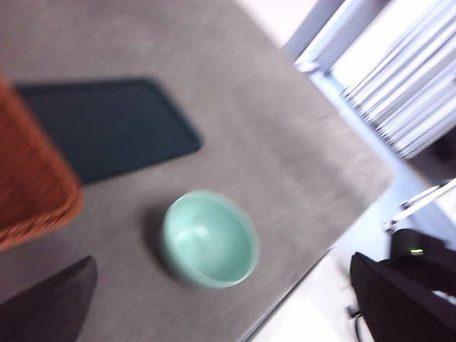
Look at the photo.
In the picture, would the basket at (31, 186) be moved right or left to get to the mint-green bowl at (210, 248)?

Right.

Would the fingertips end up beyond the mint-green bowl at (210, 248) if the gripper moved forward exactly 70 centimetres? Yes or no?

Yes.

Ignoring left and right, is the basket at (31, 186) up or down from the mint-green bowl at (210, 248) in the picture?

Up.

